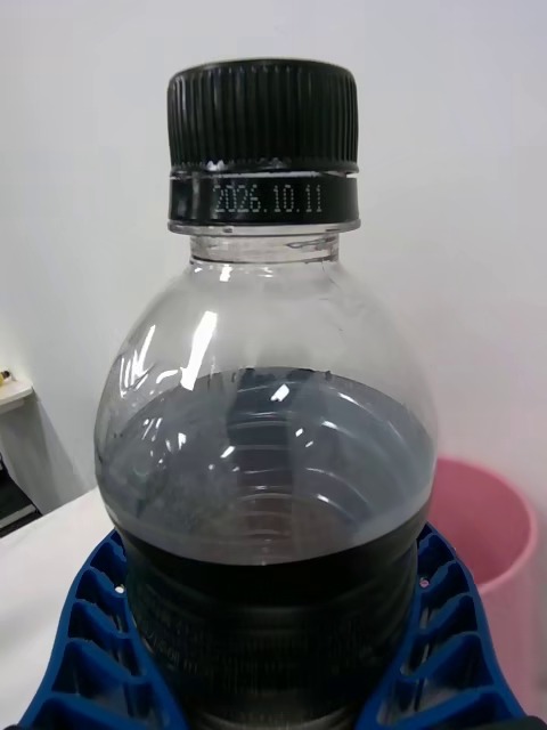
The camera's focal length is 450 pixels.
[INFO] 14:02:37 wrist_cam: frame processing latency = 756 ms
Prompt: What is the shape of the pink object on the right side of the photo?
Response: Round and open-topped, like a cylinder

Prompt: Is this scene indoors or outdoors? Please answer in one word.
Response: Indoors

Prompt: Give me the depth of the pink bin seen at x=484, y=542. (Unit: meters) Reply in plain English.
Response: Seen from the camera, the pink bin seen at x=484, y=542 lies at a depth of 0.341m.

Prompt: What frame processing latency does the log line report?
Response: The log line reports a frame processing latency of 756 ms.

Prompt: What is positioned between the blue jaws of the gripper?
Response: A clear bottle with a black cap

